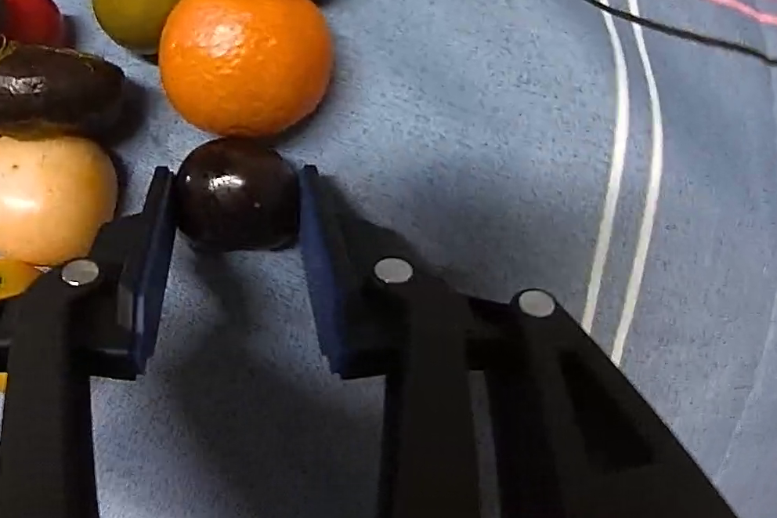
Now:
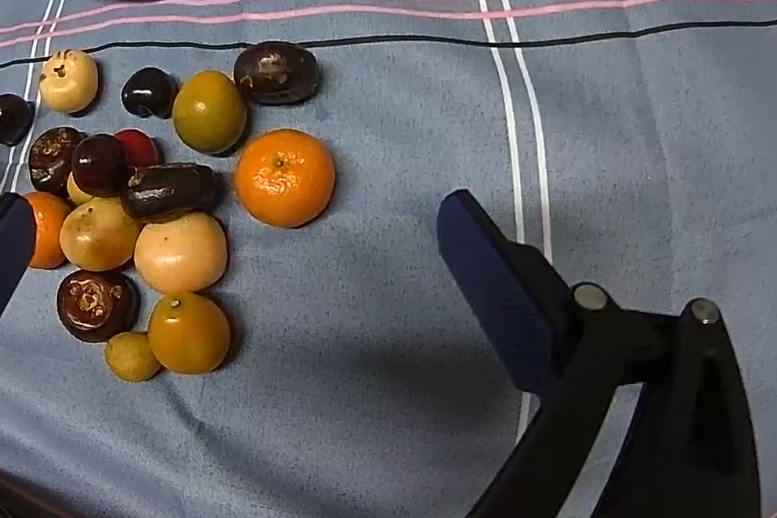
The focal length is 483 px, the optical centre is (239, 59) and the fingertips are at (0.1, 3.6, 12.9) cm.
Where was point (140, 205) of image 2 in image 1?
out of view
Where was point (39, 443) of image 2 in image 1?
out of view
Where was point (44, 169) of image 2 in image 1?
out of view
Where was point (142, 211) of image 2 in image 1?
out of view
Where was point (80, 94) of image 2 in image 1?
out of view
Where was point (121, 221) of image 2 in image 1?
out of view
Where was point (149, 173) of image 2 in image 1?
[21, 52]
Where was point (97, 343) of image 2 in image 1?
out of view
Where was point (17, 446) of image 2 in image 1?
out of view
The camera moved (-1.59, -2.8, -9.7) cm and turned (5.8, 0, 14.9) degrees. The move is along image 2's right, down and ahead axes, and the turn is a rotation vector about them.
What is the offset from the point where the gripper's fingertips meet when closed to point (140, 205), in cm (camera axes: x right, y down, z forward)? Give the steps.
Same point in image 1: out of view, so can't triangulate
Depth by eye ≈ 21.0 cm
Right of the camera ≈ -4.5 cm
Down from the camera ≈ 6.7 cm
Offset = (right, down, depth) - fingertips = (-4.5, 6.7, 21.0) - (0.1, 3.6, 12.9) = (-4.6, 3.1, 8.1) cm
Is that point where the fingertips would close? no
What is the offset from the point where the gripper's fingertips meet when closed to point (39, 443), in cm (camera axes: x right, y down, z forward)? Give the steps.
Same point in image 1: out of view, so can't triangulate
Depth by eye ≈ 19.0 cm
Right of the camera ≈ -11.3 cm
Down from the camera ≈ 21.7 cm
Offset = (right, down, depth) - fingertips = (-11.3, 21.7, 19.0) - (0.1, 3.6, 12.9) = (-11.4, 18.1, 6.1) cm
Is that point where the fingertips would close? no
